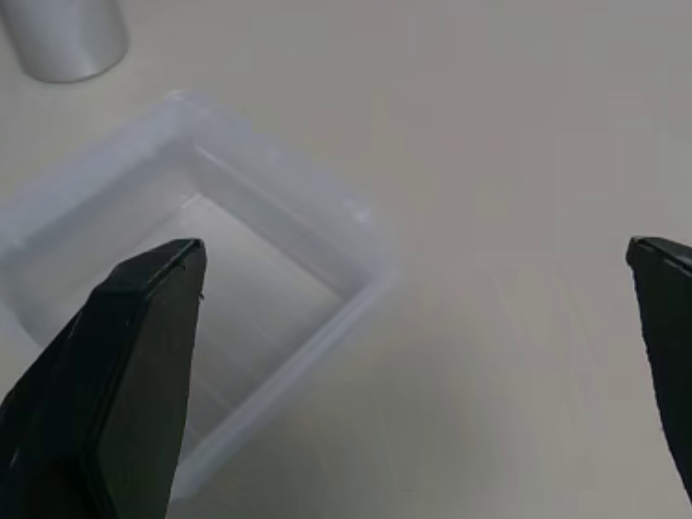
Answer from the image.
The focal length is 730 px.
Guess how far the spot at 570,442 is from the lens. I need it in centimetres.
23.0 centimetres

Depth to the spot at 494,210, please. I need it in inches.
11.5 inches

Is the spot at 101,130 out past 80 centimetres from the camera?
no

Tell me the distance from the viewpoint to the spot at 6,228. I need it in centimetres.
26.1 centimetres

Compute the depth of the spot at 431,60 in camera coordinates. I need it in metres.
0.353 metres

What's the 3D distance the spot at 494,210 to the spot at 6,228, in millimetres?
184 millimetres

